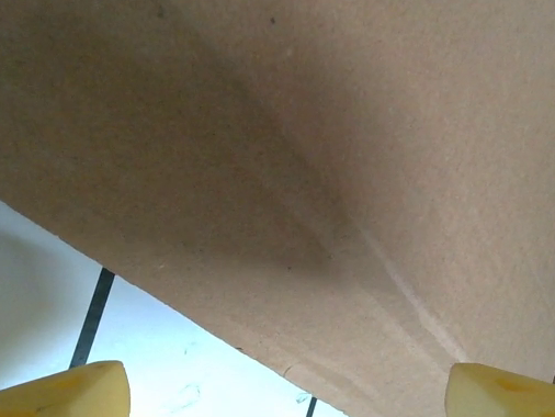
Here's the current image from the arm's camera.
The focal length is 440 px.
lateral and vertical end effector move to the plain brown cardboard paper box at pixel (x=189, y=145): left 24 mm; up 42 mm
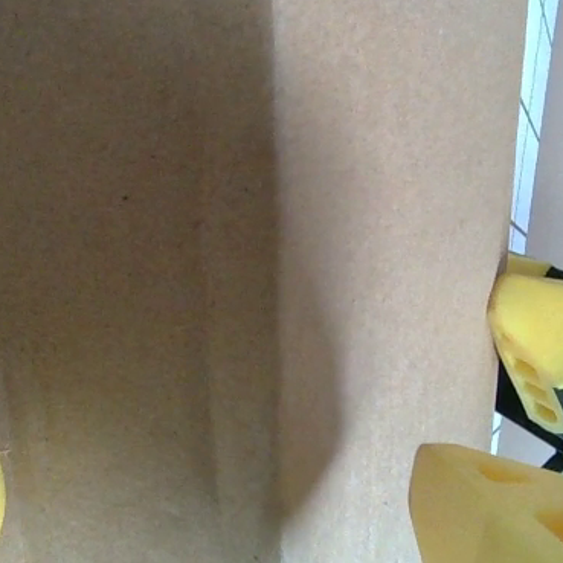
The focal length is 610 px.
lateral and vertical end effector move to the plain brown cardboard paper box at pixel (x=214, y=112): right 1 mm; up 54 mm
